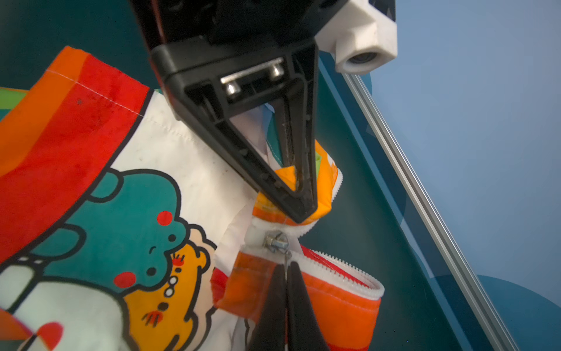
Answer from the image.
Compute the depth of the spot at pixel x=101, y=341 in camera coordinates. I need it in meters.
It's roughly 0.088 m from the lens.

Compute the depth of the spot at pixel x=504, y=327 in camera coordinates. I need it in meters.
It's roughly 0.341 m from the lens.

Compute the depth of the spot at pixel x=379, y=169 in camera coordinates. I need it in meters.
It's roughly 0.522 m from the lens.

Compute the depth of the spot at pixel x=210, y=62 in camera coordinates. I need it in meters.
It's roughly 0.066 m from the lens.

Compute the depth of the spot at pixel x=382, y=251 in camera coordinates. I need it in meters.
It's roughly 0.396 m from the lens.

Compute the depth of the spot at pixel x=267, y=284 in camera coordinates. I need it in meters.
It's roughly 0.077 m from the lens.

